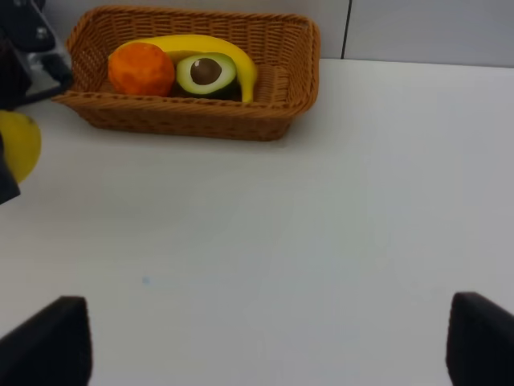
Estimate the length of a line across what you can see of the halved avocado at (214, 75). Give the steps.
Real size: about 7.2 cm
Edge pixels: (177, 75), (236, 75)
Size in pixels = 236 - 177 = 59 px
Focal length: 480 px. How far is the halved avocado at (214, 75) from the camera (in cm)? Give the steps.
Distance = focal length * real size / size in pixels = 480 * 7.2 / 59 = 58.6 cm
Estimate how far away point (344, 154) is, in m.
0.548
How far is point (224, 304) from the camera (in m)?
0.418
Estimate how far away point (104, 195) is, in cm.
50.5
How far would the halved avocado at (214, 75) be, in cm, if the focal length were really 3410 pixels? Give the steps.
Distance = focal length * real size / size in pixels = 3410 * 7.2 / 59 = 416.1 cm
